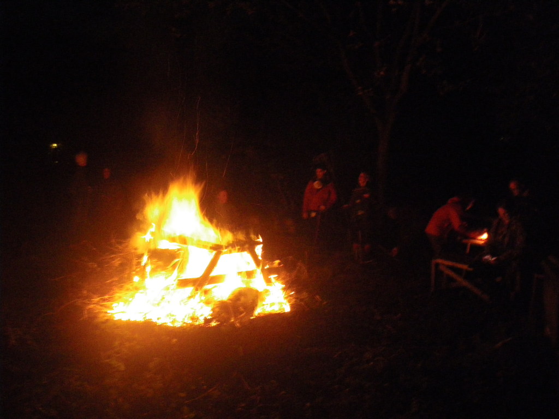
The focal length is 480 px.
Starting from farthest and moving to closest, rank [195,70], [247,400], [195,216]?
[195,70] > [195,216] > [247,400]

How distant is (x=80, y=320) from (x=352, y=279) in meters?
3.94

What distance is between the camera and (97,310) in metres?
6.25

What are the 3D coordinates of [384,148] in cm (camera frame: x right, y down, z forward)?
(205, -119, 945)

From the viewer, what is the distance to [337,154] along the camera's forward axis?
12.0 metres

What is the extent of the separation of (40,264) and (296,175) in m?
6.27

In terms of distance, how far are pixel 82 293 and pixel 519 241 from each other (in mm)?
5877

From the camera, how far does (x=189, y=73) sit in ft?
37.0

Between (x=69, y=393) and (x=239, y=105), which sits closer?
(x=69, y=393)

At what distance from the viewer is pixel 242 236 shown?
6871 mm

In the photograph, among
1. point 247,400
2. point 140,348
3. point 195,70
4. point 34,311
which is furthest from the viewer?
point 195,70

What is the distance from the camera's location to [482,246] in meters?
7.28

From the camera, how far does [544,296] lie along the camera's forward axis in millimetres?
5434

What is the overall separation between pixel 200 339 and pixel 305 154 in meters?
7.55

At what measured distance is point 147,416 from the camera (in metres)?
4.11

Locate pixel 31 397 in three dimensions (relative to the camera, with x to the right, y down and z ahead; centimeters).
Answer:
(-220, 167, 432)

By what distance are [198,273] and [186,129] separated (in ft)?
18.8

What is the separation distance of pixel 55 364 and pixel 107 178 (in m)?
5.34

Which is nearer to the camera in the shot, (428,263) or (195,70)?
(428,263)

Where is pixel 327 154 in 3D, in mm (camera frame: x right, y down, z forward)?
(1038, -1204, 10531)

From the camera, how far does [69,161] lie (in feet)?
40.2

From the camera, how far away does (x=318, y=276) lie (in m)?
7.64

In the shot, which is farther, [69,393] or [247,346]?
[247,346]
